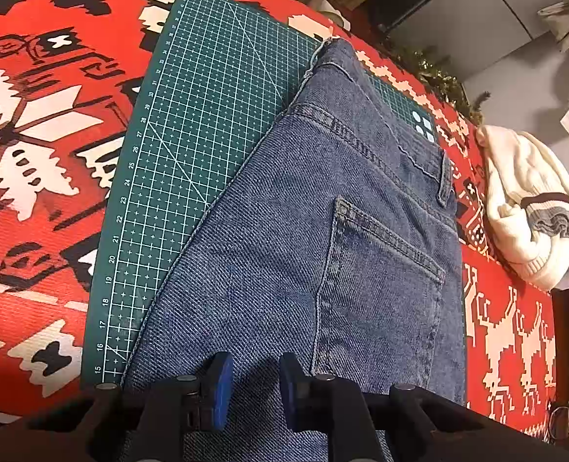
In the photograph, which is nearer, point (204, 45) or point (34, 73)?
point (34, 73)

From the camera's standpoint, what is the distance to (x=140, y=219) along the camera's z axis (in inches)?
6.46

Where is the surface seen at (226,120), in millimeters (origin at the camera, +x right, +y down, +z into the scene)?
(-34, -67, 213)

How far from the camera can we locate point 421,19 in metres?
1.350

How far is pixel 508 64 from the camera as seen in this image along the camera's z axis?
145.7cm

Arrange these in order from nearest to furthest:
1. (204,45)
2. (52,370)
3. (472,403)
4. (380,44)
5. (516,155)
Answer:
(52,370), (204,45), (472,403), (516,155), (380,44)

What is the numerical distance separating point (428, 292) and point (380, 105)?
14.0 centimetres

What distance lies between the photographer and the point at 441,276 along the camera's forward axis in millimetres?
254

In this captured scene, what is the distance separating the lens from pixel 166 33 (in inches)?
8.32

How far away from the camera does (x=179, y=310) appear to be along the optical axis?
0.143 meters

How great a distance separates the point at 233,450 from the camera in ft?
0.443

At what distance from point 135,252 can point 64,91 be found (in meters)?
0.101

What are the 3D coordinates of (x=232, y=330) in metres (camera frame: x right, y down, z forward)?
(-0.023, 0.043, 0.154)

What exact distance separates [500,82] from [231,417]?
1962 millimetres

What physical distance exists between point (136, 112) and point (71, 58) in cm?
5.8

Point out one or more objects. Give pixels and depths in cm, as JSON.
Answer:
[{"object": "white knit garment", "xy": [528, 210], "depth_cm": 36.6}, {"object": "jeans", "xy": [307, 269], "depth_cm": 18.6}, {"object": "green mat", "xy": [189, 142], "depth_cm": 19.3}]

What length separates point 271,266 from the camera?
0.574 feet

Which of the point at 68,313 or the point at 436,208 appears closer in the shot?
the point at 68,313
